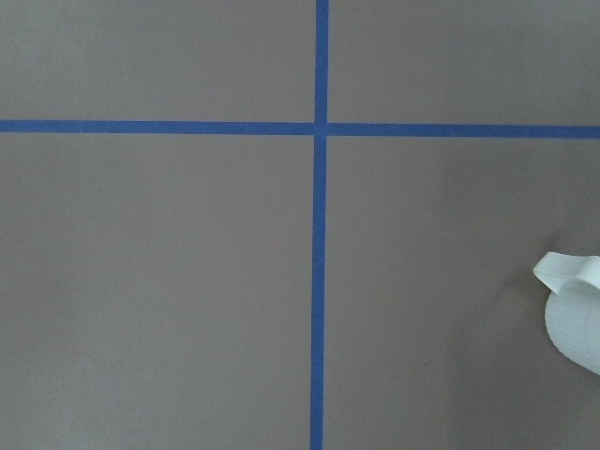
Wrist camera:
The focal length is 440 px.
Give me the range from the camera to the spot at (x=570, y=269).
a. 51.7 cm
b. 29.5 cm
b. 29.5 cm
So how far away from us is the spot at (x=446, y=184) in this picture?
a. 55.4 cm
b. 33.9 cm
b. 33.9 cm
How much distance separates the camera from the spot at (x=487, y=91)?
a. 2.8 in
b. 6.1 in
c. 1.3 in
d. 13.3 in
d. 13.3 in
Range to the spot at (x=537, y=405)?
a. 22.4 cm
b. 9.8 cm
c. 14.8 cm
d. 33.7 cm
d. 33.7 cm
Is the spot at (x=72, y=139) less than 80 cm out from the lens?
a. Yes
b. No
a. Yes
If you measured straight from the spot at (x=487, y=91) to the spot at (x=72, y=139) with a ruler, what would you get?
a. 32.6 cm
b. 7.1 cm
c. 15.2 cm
a. 32.6 cm
